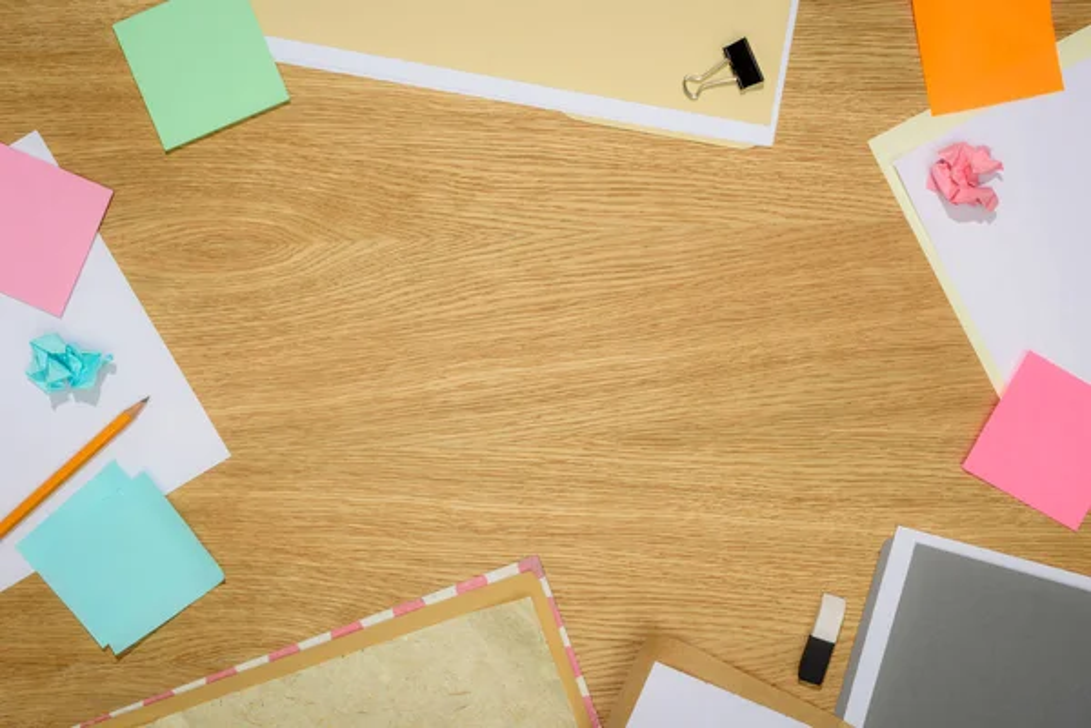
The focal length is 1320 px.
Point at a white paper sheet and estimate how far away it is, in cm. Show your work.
Location: (535, 93)
Opposite edges: (273, 57), (775, 122)
Size in pixels = √((775 - 273)² + (122 - 57)²) = 506 px
True size ≈ 28.6 cm
Depth = focal length × true size / size in pixels = 1320 × 28.6 / 506 = 74.6 cm
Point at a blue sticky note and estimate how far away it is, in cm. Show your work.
Location: (120, 557)
Opposite edges: (50, 517), (197, 599)
Size in pixels = √((197 - 50)² + (599 - 517)²) = 168 px
True size ≈ 9.5 cm
Depth = focal length × true size / size in pixels = 1320 × 9.5 / 168 = 74.6 cm
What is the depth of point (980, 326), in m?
0.759
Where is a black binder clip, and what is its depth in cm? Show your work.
Location: (737, 68)
Opposite edges: (682, 90), (757, 59)
Size in pixels = √((757 - 682)² + (90 - 59)²) = 81 px
True size ≈ 4.5 cm
Depth = focal length × true size / size in pixels = 1320 × 4.5 / 81 = 73.3 cm
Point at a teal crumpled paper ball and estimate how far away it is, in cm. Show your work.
Location: (64, 364)
Opposite edges: (31, 361), (100, 370)
Size in pixels = √((100 - 31)² + (370 - 361)²) = 70 px
True size ≈ 3.8 cm
Depth = focal length × true size / size in pixels = 1320 × 3.8 / 70 = 71.7 cm
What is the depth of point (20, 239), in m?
0.734
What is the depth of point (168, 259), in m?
0.741
